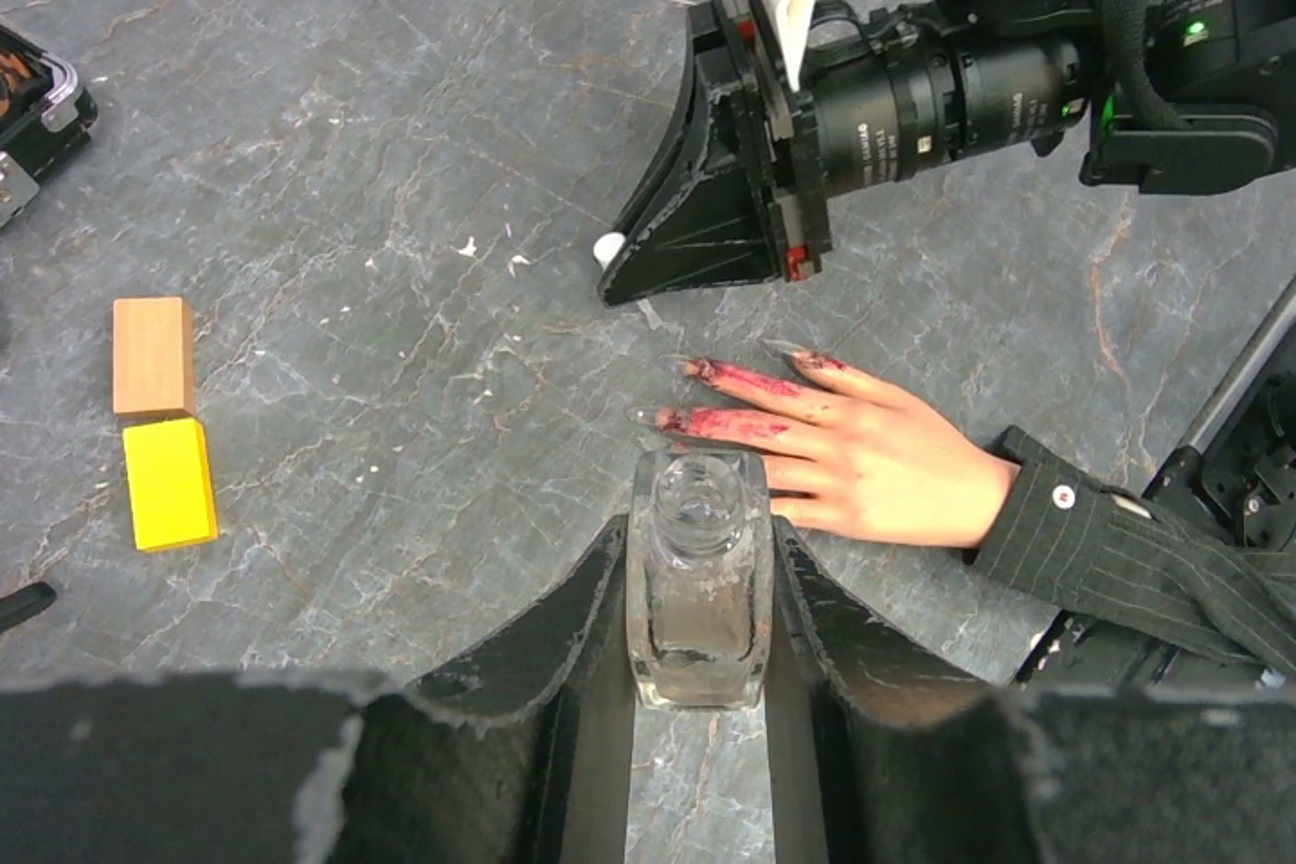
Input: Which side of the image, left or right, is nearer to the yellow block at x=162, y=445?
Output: Left.
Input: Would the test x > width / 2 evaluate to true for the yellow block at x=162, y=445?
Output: No.
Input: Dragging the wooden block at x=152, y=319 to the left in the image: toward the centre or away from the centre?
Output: Away from the centre.
